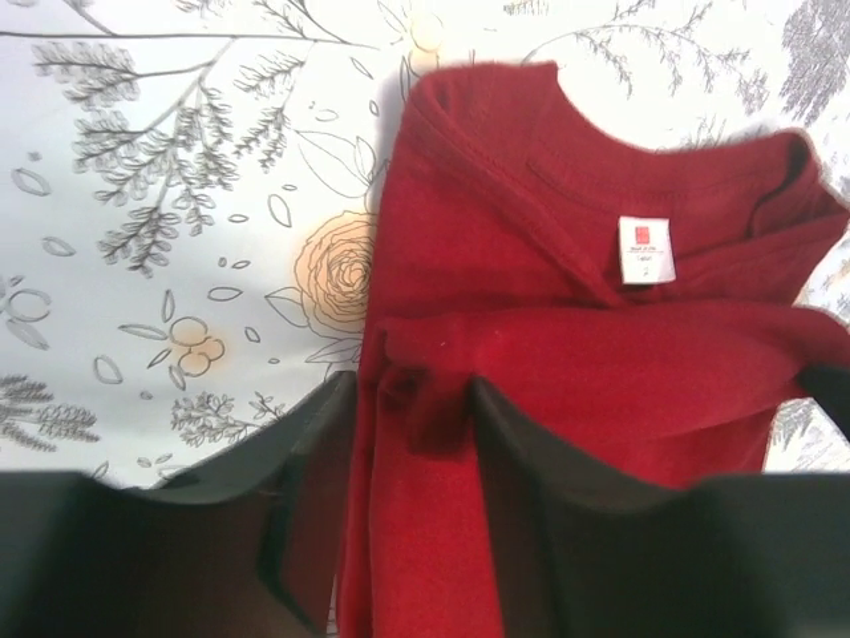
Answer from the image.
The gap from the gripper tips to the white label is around 118 mm.
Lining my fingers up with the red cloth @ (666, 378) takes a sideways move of 93 mm right.
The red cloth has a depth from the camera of 189 mm.
